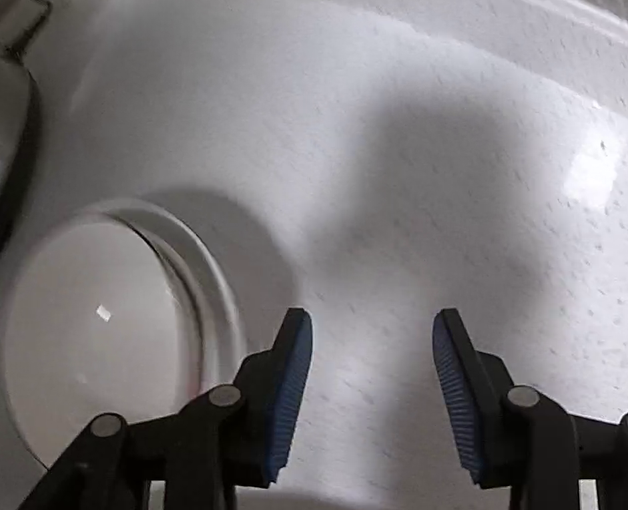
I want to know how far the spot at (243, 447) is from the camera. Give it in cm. 7 cm
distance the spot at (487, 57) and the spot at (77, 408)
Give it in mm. 330 mm
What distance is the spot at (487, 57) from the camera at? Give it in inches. 9 in
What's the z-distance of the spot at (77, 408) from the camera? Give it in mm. 185 mm
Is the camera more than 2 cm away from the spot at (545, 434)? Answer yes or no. yes
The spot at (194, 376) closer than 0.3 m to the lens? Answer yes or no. yes
